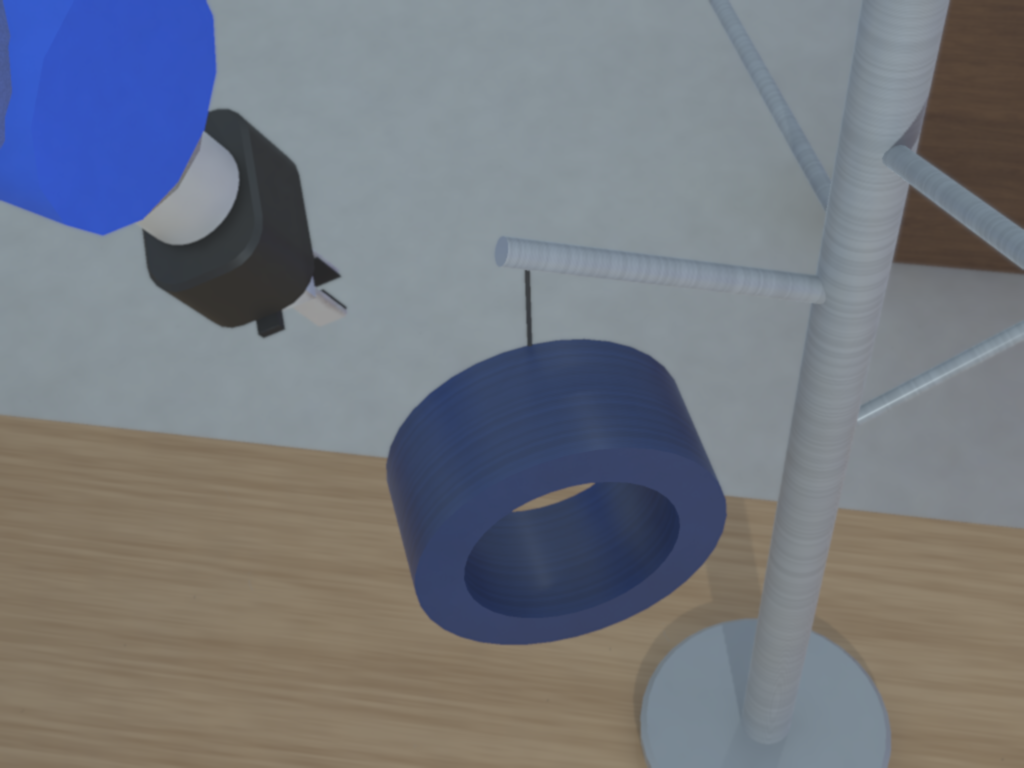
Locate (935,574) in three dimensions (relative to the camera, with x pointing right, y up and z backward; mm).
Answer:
(230, -103, -841)

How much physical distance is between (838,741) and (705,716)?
0.066m

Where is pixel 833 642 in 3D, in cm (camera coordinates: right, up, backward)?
(16.7, -13.4, -80.3)

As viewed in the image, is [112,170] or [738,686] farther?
[738,686]

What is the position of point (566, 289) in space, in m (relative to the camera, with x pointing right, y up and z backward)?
(0.079, 0.137, -2.241)

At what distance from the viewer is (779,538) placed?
63.9 cm

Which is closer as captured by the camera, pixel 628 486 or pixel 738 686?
pixel 628 486

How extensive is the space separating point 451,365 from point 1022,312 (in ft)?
2.650

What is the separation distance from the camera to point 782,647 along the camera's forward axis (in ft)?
2.276

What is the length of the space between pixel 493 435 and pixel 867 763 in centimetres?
35.9

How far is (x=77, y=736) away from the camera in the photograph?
0.794m

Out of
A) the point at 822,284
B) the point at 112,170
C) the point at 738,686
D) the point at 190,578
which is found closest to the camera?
the point at 822,284

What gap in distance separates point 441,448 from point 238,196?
0.218 metres

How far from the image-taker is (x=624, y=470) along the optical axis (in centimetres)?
49.7

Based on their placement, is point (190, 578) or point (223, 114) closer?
point (223, 114)

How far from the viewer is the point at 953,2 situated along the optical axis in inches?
74.96

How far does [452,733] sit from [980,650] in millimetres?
279

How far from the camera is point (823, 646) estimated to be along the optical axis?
798mm

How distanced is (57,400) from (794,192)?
1.124m

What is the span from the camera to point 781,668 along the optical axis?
70.8 cm

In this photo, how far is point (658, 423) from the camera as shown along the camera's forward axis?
504 mm

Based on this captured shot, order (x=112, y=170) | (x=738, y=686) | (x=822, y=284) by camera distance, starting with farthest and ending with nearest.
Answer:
(x=738, y=686)
(x=112, y=170)
(x=822, y=284)

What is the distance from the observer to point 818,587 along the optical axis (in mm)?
664
